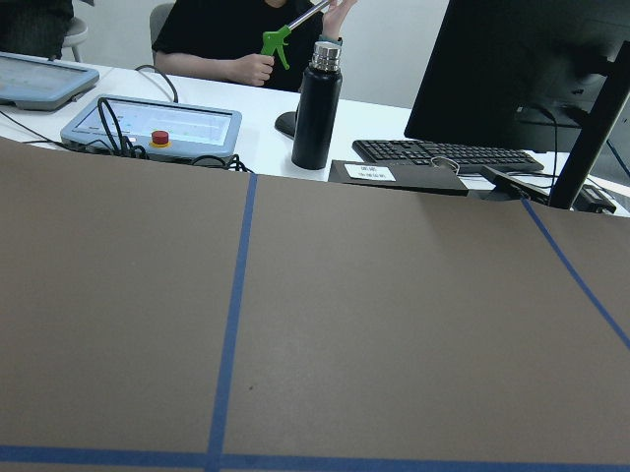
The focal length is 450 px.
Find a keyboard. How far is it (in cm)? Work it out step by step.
Pixel: (392, 152)
Endpoints: (352, 147), (542, 167)
Span in the image = sqrt((542 - 352)**2 + (167 - 147)**2) = 191 px
Real span ~ 44.8 cm
Depth = focal length * real span / span in the image = 450 * 44.8 / 191 = 105.5 cm
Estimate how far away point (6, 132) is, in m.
0.80
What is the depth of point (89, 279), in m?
0.41
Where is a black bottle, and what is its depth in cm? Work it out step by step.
Pixel: (322, 74)
Endpoints: (306, 168), (329, 43)
Span in the image = sqrt((329 - 306)**2 + (168 - 43)**2) = 127 px
Real span ~ 22.7 cm
Depth = focal length * real span / span in the image = 450 * 22.7 / 127 = 80.4 cm
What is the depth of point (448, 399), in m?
0.37
